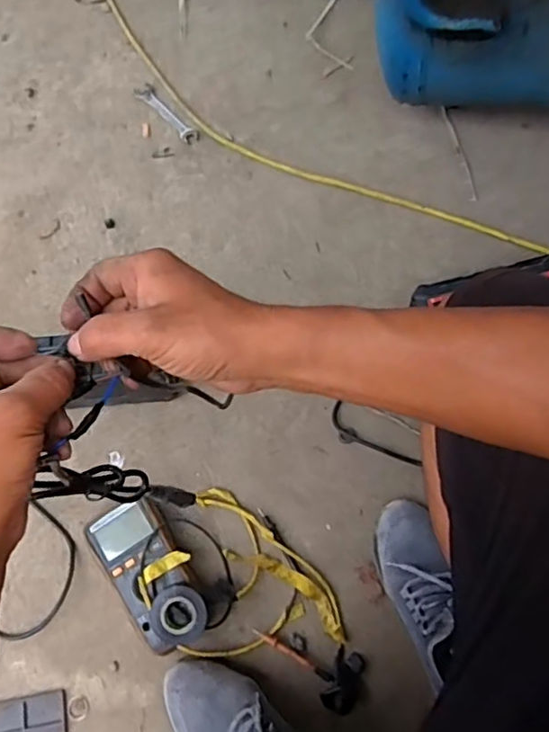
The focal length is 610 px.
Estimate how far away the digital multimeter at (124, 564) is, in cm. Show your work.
Edges: (114, 507), (188, 645)
Physical span across the view ≈ 18.4 cm
Apparent span = √((188 - 114)² + (645 - 507)²) = 157 px
Distance = focal length · physical span / apparent span = 610 · 18.4 / 157 = 71.5 cm
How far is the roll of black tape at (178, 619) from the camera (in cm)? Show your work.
Edges: (178, 584), (178, 644)
Physical span across the view ≈ 6.7 cm
Apparent span = 644 - 584 = 60 px
Distance = focal length · physical span / apparent span = 610 · 6.7 / 60 = 68.1 cm
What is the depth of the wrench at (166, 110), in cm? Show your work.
Edges: (140, 87), (196, 140)
Physical span across the view ≈ 12.2 cm
Apparent span = √((196 - 140)² + (140 - 87)²) = 77 px
Distance = focal length · physical span / apparent span = 610 · 12.2 / 77 = 96.6 cm
